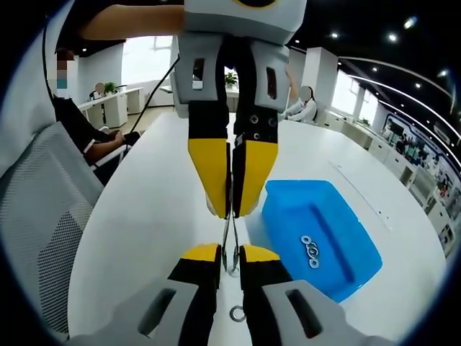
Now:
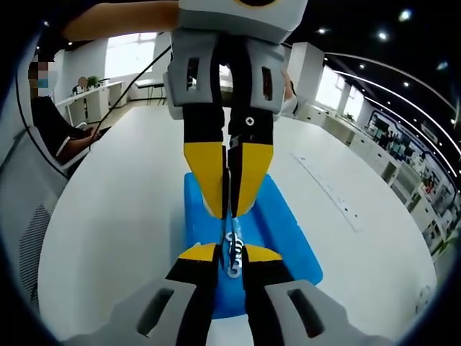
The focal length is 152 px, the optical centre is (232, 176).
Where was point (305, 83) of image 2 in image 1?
[322, 88]
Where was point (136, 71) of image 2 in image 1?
[154, 78]
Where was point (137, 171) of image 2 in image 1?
[193, 179]
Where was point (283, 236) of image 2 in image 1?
[347, 235]
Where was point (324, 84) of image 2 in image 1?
[339, 89]
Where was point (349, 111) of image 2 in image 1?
[365, 115]
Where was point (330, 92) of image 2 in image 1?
[345, 97]
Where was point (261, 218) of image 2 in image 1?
[324, 221]
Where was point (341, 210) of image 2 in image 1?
[376, 213]
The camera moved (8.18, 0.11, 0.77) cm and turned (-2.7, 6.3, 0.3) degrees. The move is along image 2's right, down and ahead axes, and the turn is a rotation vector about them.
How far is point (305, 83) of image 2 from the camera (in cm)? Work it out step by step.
Match in image 1: (322, 88)
Lens distortion: too large to triangulate
Depth by eye ≈ 330.7 cm
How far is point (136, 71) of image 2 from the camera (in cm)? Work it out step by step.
Match in image 1: (154, 78)
Lens distortion: too large to triangulate
Depth by eye ≈ 292.1 cm
